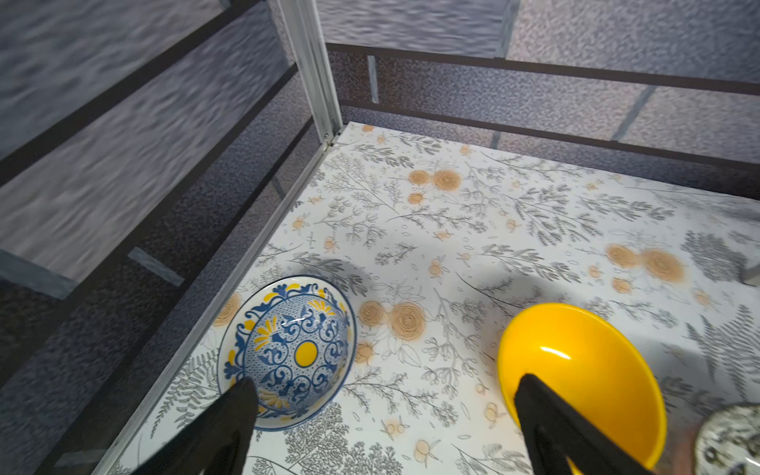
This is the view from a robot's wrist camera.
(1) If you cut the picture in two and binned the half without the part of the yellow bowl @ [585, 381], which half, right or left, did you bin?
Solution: left
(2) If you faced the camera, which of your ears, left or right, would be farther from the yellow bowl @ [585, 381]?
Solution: right
